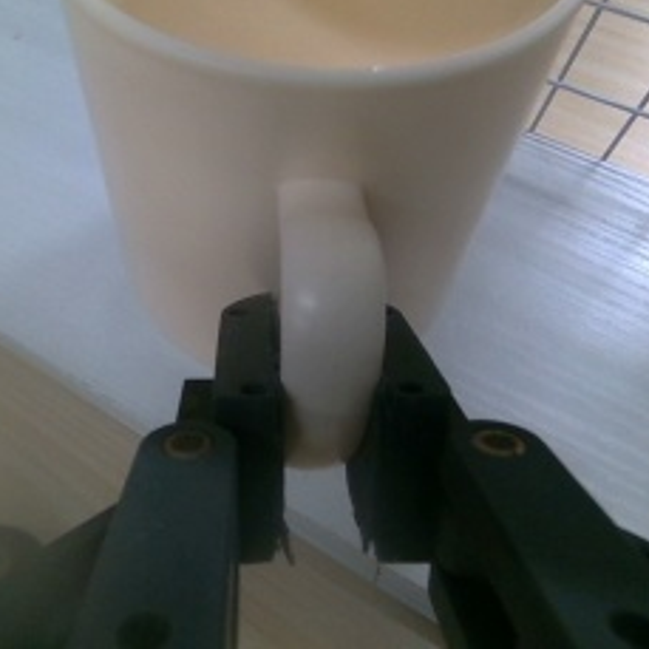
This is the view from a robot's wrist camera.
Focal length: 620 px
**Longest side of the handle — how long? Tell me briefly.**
Physically, the handle is about 38 mm in length.

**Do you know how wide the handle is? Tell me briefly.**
The handle measures 12 mm across.

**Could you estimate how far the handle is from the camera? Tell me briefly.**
The depth at the handle is 72 mm.

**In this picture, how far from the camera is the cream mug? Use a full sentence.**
Along the camera's viewing axis, the cream mug is 70 mm out.

